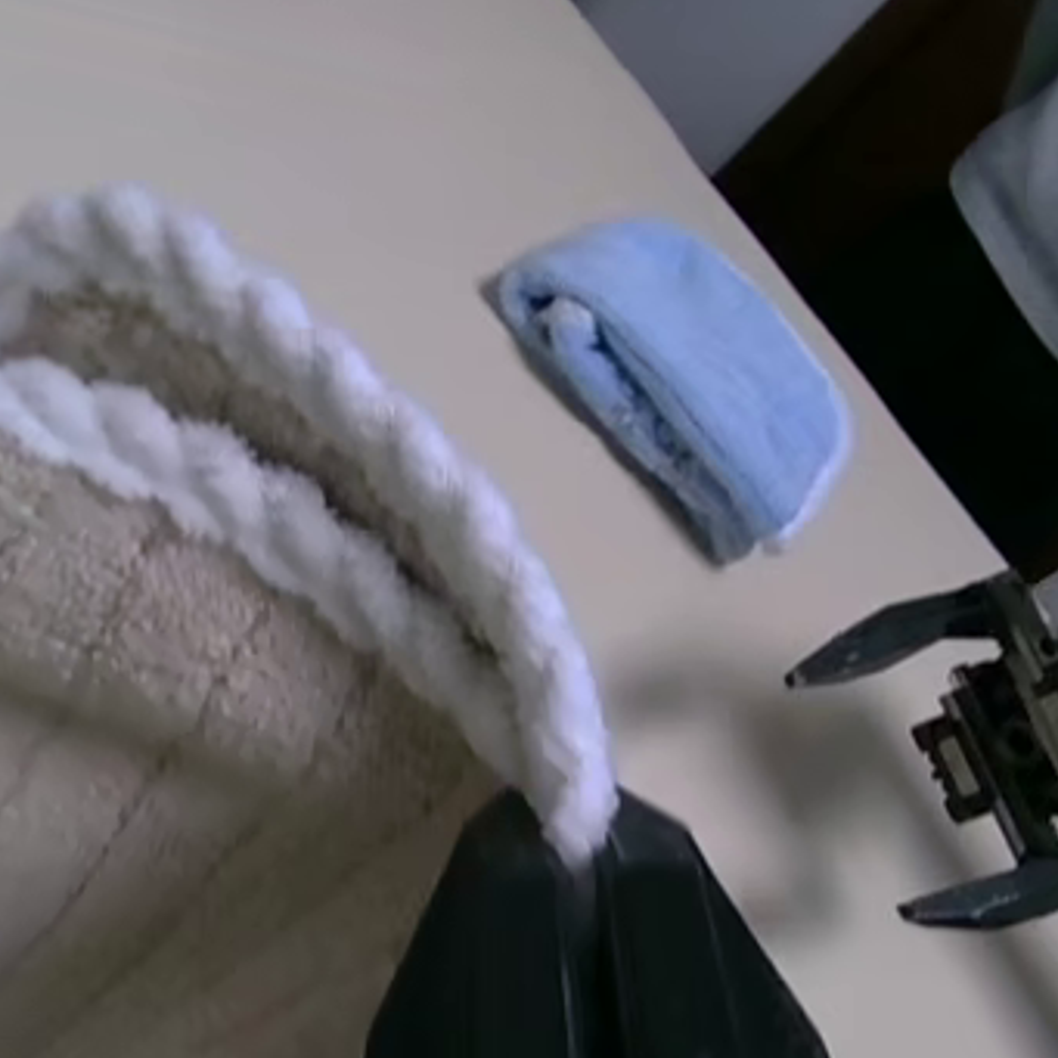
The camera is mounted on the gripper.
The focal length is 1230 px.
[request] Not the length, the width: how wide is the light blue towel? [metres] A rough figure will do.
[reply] Just about 0.14 meters.
